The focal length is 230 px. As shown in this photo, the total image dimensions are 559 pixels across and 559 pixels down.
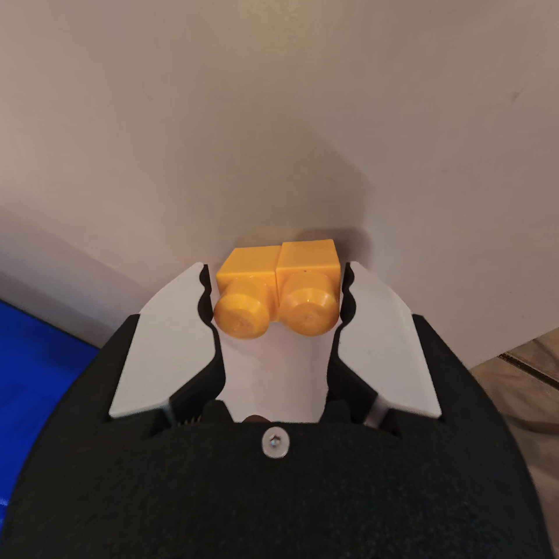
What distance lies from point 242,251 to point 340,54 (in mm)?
104

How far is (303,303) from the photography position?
0.309 feet

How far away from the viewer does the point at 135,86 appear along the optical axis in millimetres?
117

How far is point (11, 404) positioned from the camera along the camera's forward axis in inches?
5.95

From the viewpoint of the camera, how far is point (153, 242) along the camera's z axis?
15.7 cm

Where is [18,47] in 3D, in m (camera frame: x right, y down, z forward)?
(-0.127, -0.113, 0.114)

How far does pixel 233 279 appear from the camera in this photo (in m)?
0.115

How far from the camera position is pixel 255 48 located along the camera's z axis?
106 mm

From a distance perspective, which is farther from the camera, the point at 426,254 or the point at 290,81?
the point at 426,254

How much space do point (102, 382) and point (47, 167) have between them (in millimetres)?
152

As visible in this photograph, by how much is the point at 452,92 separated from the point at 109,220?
201mm

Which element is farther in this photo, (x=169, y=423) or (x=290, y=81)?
(x=290, y=81)

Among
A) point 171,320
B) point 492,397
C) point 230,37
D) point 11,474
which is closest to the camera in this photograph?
point 171,320

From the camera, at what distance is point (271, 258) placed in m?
0.127

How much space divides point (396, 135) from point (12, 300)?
0.304 meters

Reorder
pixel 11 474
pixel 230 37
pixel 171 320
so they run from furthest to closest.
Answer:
pixel 11 474 → pixel 230 37 → pixel 171 320

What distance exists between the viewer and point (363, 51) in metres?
0.103

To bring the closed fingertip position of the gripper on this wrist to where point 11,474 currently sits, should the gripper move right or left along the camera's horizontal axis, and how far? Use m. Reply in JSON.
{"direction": "left", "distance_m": 0.147}

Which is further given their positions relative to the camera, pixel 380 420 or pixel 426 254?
pixel 426 254

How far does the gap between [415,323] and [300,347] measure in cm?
11.6

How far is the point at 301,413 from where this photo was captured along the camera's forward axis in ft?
0.753

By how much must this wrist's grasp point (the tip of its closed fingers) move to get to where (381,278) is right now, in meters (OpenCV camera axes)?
(0.068, 0.009, 0.010)

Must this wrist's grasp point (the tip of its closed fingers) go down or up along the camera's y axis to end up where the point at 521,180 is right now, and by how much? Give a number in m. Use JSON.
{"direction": "up", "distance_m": 0.041}

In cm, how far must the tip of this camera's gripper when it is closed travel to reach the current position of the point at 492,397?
32.5

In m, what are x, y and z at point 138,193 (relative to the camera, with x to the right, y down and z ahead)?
(-0.086, -0.052, 0.143)

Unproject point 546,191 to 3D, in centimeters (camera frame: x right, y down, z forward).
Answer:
(13.8, -4.5, 12.1)

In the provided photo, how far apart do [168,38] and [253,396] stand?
25.2 cm
